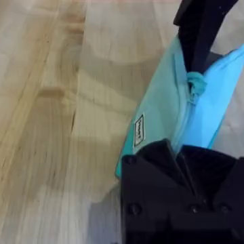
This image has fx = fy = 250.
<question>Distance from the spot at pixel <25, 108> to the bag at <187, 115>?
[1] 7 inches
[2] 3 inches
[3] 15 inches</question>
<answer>1</answer>
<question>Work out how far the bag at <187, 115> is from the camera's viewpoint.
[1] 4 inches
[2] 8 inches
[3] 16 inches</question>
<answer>2</answer>
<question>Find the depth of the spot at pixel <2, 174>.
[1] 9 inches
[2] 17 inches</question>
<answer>1</answer>
